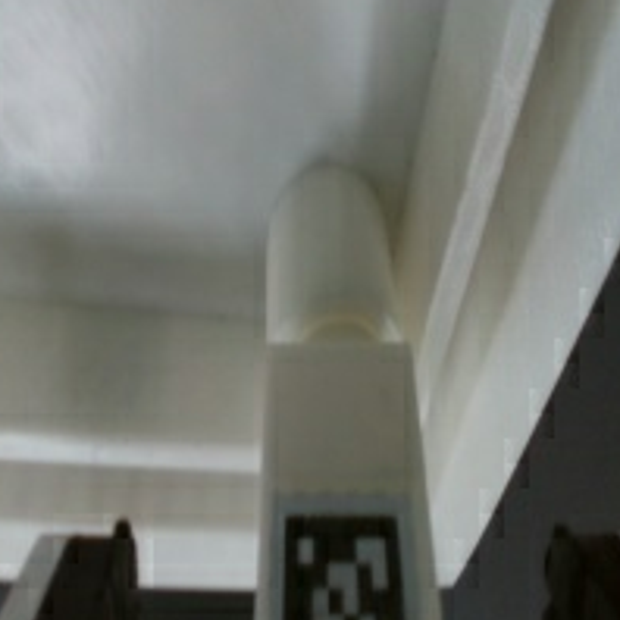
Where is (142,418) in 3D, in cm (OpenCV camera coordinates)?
(-4.5, 1.6, 13.3)

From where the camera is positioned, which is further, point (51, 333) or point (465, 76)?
point (51, 333)

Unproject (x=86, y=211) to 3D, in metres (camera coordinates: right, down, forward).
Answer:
(-0.059, -0.015, 0.130)

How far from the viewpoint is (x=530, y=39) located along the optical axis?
8.9 centimetres

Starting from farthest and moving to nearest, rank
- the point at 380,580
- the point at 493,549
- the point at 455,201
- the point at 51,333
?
the point at 493,549, the point at 51,333, the point at 455,201, the point at 380,580

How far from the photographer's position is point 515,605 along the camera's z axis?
25.2 cm

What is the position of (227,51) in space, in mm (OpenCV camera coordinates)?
(-19, -33, 113)

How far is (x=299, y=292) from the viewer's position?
116 mm

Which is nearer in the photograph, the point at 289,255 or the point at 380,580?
the point at 380,580

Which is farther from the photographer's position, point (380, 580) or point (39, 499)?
point (39, 499)

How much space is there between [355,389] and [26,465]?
0.100 meters

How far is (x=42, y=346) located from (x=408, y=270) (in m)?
0.101

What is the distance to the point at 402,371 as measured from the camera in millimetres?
101

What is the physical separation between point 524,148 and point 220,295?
8.4 centimetres

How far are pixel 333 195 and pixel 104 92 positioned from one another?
56 mm

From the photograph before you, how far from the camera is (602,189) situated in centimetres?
9.8

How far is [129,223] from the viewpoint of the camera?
0.132 metres

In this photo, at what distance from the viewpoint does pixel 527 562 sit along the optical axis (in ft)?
0.762

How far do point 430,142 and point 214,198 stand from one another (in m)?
0.056

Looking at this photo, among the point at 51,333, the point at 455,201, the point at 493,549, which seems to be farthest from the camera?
the point at 493,549

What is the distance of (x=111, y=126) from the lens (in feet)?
0.392

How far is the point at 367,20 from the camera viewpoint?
4.38 inches
